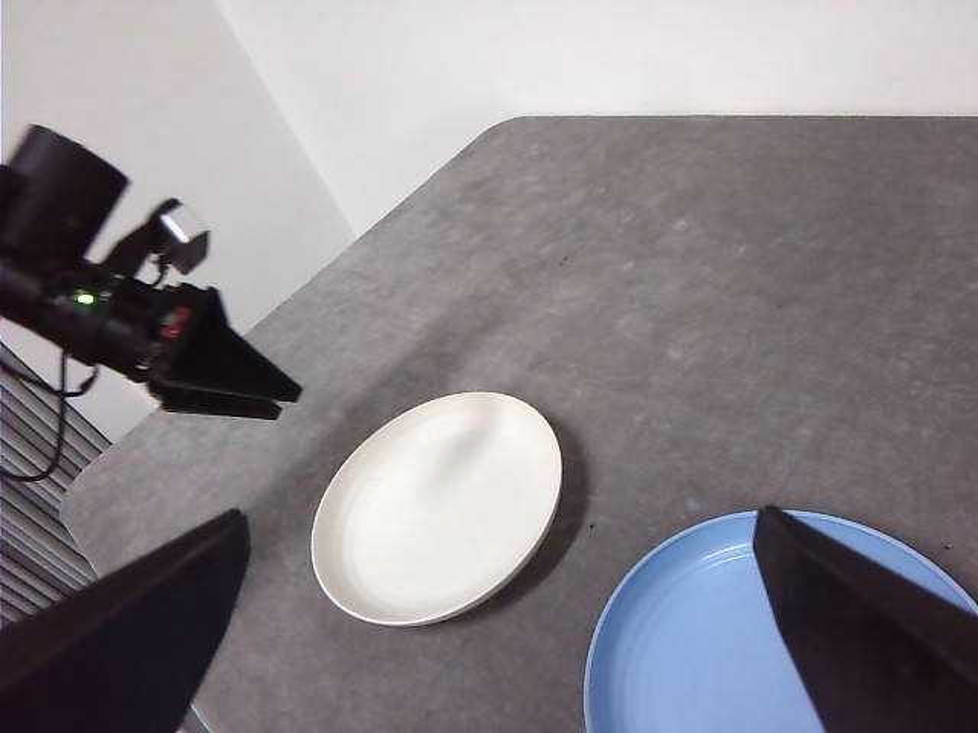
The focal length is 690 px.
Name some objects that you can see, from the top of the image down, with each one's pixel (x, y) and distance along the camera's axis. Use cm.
- white oval plate: [440, 507], 52.6 cm
- blue plate: [689, 640], 38.4 cm

